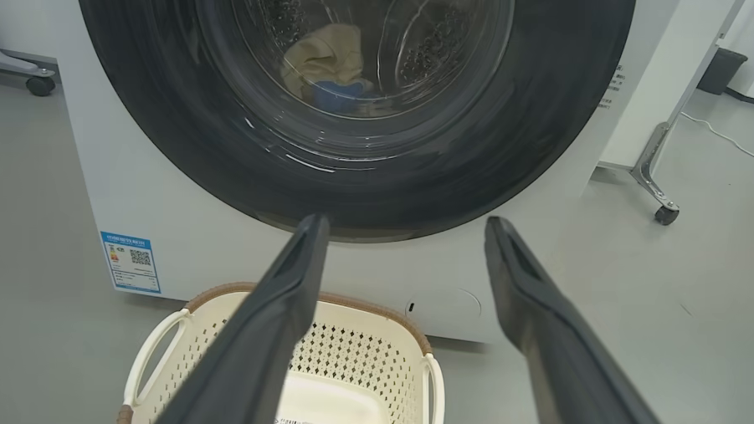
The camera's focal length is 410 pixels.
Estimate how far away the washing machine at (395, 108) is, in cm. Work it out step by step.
True size ≈ 53.7 cm
Endpoints: (68, 108), (597, 108)
Apparent size = 597 − 68 = 529 px
Depth = focal length × true size ÷ apparent size = 410 × 53.7 ÷ 529 = 41.6 cm
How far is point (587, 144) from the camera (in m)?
0.436
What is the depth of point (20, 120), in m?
0.917
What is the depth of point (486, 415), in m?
0.556
